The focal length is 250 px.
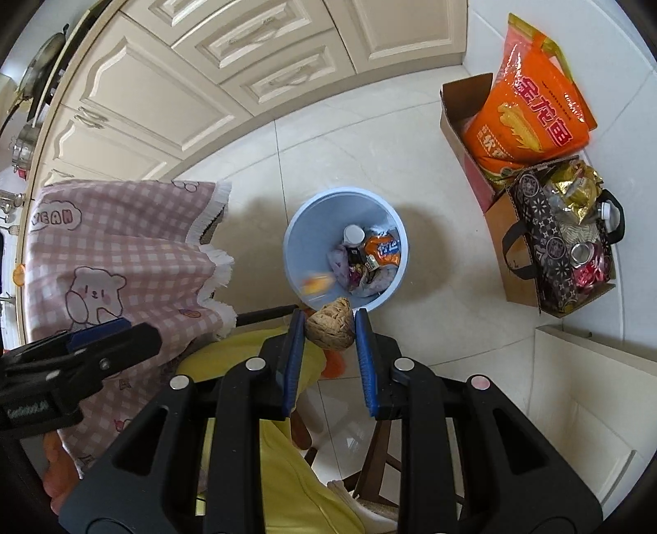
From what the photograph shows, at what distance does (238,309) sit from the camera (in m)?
0.847

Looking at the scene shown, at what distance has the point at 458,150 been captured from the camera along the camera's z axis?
555 mm

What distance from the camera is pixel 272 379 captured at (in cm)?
7.4

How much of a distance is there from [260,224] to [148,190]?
55.8 cm

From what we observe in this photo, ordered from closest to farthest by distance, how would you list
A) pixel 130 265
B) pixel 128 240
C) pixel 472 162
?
pixel 130 265 → pixel 128 240 → pixel 472 162

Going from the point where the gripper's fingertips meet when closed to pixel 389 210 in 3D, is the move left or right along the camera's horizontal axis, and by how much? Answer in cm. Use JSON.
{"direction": "right", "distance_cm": 10.5}

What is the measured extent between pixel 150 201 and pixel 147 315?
17.1cm

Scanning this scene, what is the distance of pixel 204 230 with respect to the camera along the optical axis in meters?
0.414

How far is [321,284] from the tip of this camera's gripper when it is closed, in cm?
44.3

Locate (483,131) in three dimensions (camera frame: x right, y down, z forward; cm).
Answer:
(36.3, -28.8, 47.1)

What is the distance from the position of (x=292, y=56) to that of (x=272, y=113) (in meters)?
0.278

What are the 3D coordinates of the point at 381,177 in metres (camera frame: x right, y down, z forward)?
(0.154, -0.227, 0.727)

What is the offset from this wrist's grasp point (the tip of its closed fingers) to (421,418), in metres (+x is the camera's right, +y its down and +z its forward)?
(0.023, 0.007, -0.077)

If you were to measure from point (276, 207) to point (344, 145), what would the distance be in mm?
307

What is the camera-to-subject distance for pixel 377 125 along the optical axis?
74.5 centimetres

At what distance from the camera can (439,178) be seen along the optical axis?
0.669 metres

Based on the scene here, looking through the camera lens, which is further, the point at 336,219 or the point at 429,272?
the point at 429,272

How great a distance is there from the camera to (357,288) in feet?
2.164

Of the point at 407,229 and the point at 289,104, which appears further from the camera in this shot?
the point at 289,104

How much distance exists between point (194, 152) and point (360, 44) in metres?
0.788

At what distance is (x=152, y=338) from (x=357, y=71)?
0.892 meters

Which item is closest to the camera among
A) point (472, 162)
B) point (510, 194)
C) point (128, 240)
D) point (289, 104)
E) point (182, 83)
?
point (128, 240)

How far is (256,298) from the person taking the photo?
0.824 m

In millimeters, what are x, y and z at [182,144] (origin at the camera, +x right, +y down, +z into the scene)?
(-603, -445, 844)

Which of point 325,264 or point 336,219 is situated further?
point 325,264

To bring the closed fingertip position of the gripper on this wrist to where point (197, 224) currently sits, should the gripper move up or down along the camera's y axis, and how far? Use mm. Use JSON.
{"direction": "up", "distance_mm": 86}

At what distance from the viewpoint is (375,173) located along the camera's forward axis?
0.734 metres
